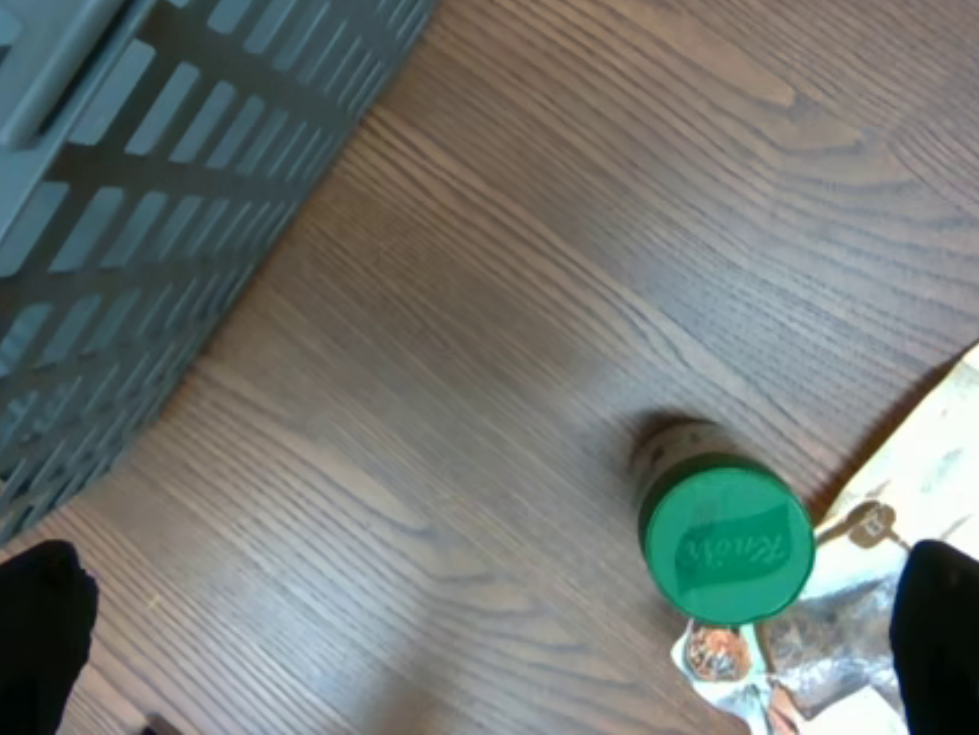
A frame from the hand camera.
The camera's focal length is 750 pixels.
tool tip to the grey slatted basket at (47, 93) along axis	0.07 meters.
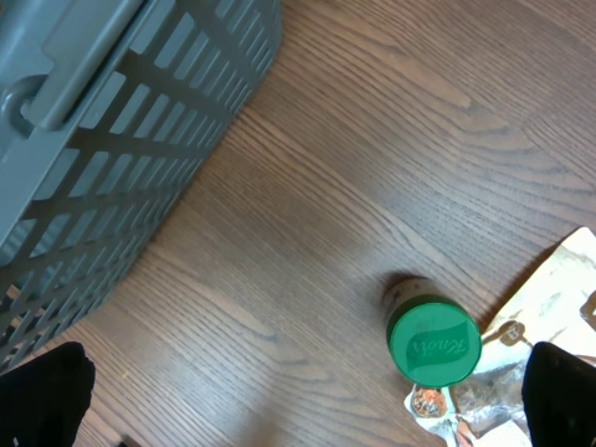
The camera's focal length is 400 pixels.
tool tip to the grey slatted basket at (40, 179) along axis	0.06 meters.
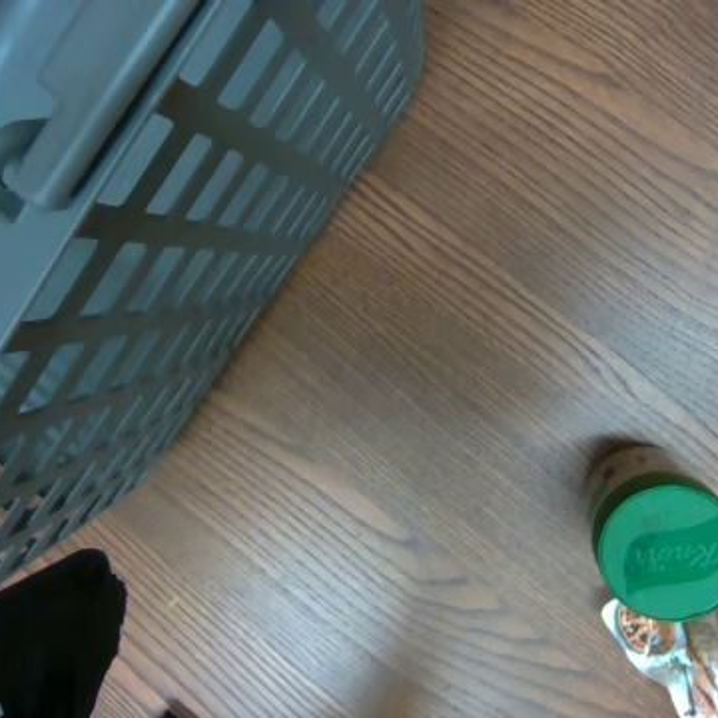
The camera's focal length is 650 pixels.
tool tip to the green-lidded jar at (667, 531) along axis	0.16 meters.
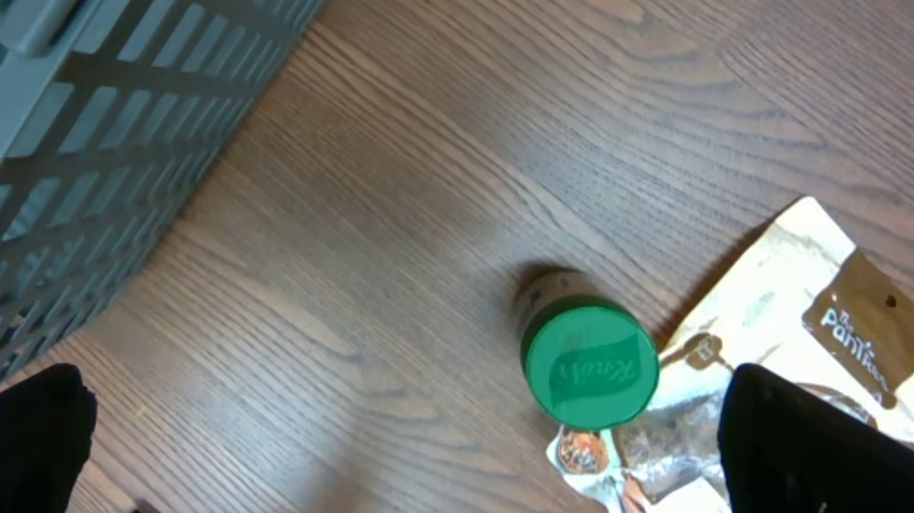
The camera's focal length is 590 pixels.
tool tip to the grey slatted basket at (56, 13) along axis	0.07 meters.
